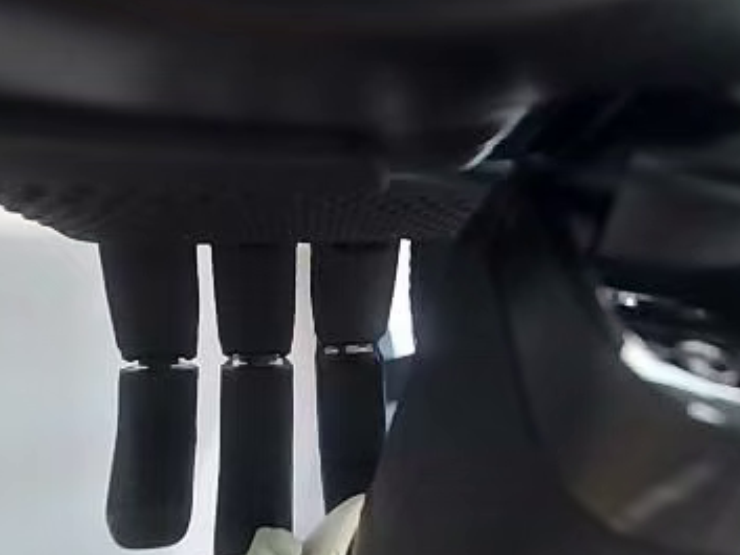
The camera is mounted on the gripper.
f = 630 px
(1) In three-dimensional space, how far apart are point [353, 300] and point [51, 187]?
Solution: 82 mm
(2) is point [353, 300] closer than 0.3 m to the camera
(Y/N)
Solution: Y
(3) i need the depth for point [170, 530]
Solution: 141 mm
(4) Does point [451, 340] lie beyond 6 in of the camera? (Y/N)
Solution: N
